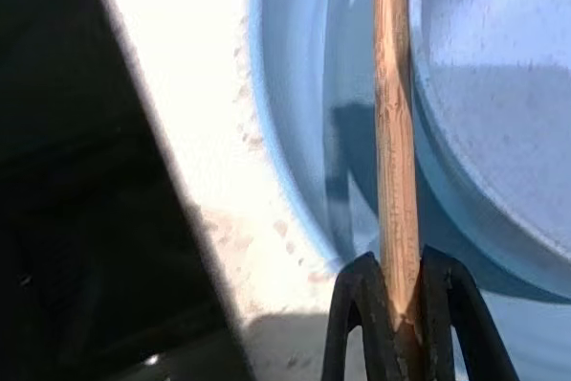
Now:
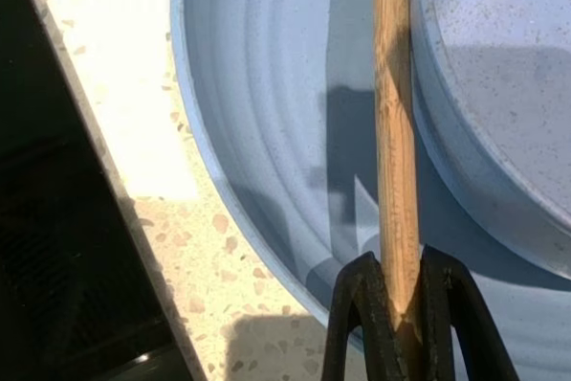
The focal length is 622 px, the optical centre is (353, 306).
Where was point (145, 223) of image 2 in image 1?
[210, 227]
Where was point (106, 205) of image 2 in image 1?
[171, 208]
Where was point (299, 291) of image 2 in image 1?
hidden
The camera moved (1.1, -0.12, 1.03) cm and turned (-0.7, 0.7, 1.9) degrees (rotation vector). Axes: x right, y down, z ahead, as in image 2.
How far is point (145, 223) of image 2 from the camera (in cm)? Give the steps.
In image 1: (210, 227)
Lens distortion: small
With the camera's turn undone = (210, 227) rotated by (0.7, -0.7, -1.9) degrees = (199, 224)
Disparity in x = 199 - 145 = 54 px
Pixels from centre = 199 - 353 = -154 px
Depth = (focal length · move right - pixels from centre · move ahead) / disparity = (622 · 1.1 - (-154) · 1.03) / 54 = (684.2 - (-158.62)) / 54 = 842.82 / 54 = 15.6 cm
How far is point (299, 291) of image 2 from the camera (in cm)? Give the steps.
In image 1: hidden, so can't triangulate
Depth ≈ 13.2 cm
